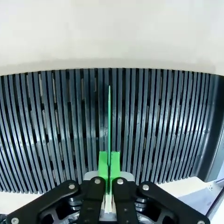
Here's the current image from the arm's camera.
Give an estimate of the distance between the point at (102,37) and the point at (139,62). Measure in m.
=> 0.057 m
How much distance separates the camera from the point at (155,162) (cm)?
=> 23.2 cm
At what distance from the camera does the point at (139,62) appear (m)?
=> 0.208 m
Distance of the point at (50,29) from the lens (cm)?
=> 17.6 cm
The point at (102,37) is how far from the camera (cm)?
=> 19.0 cm
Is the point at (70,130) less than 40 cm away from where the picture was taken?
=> Yes
